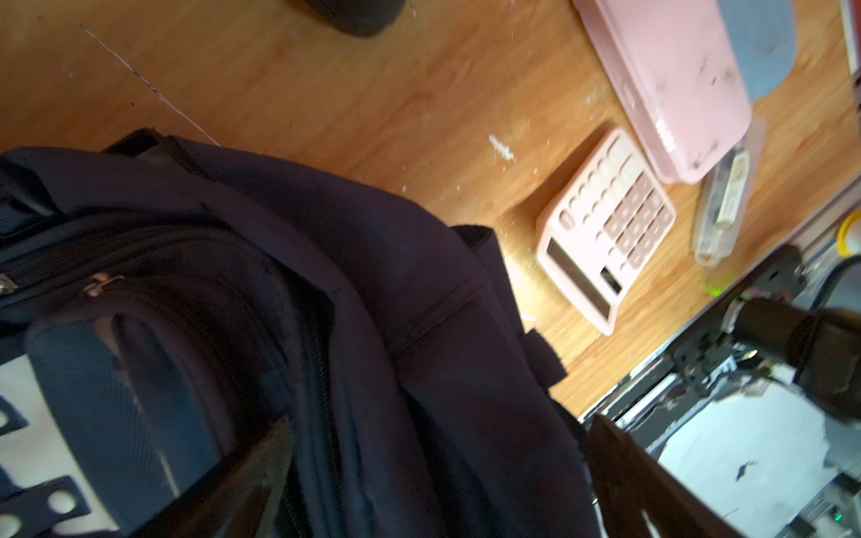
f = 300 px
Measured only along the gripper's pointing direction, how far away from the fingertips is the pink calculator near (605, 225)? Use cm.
20.0 centimetres
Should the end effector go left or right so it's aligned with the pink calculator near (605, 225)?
Right
